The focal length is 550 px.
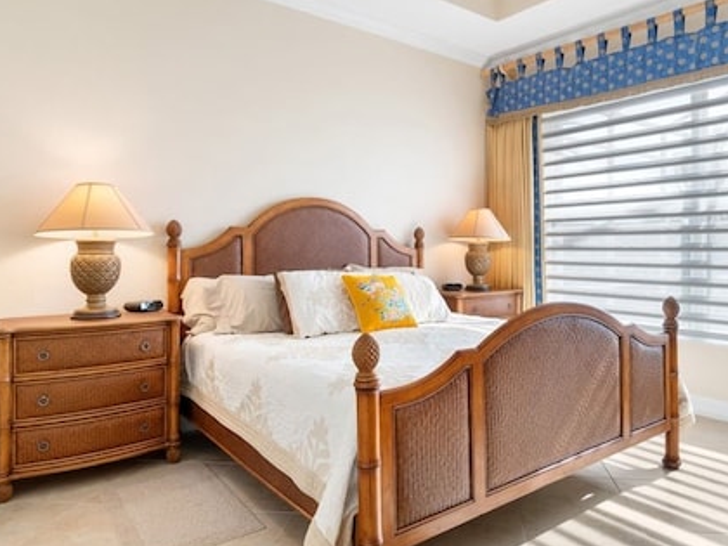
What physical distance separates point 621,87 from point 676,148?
60 centimetres

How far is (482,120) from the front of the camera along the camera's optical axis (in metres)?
4.84

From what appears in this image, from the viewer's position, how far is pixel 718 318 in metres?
3.39

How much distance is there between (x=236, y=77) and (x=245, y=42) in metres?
0.24

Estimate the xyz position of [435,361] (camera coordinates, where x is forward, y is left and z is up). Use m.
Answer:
(2.22, -0.30, -0.36)

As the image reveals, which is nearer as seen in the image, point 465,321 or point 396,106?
point 465,321

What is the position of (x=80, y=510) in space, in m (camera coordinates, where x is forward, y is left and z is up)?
(2.58, 1.20, -1.02)

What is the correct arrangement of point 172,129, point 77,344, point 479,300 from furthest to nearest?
1. point 479,300
2. point 172,129
3. point 77,344

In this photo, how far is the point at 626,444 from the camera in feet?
8.01

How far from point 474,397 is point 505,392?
0.53ft

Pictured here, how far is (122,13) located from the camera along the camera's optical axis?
3.19 meters

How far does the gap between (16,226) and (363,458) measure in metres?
2.35

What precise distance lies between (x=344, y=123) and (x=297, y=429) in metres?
2.58

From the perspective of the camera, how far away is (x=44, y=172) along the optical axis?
304 centimetres

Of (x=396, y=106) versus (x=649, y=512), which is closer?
(x=649, y=512)

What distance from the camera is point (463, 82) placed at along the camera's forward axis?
4.69 m

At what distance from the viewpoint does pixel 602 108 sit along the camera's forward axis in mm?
3992

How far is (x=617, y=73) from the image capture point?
3.74m

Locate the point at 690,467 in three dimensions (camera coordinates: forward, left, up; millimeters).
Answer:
(2686, -1677, -994)

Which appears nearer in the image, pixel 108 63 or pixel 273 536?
pixel 273 536

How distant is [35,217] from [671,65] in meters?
3.93

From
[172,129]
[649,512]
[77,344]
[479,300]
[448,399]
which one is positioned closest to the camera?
[448,399]

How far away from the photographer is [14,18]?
2.93m
